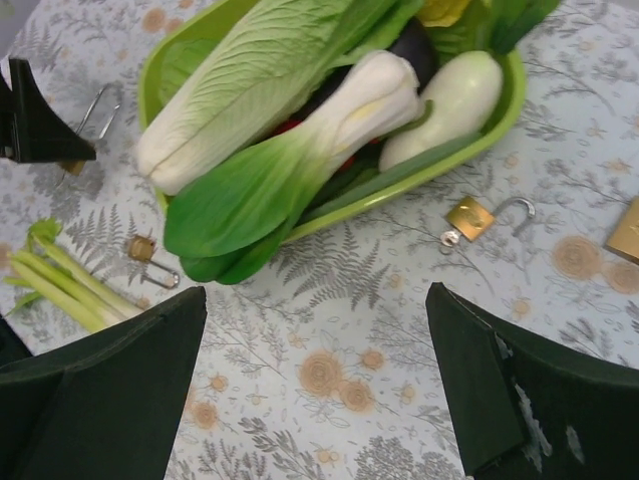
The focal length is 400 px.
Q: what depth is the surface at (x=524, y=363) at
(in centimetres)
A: 8.1 centimetres
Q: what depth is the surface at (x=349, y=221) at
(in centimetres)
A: 42.0 centimetres
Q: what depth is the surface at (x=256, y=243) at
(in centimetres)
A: 32.1 centimetres
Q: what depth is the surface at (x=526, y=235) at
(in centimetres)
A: 36.7 centimetres
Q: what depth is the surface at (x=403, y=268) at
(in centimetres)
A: 39.5 centimetres
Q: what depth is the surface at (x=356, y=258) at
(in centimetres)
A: 41.1 centimetres
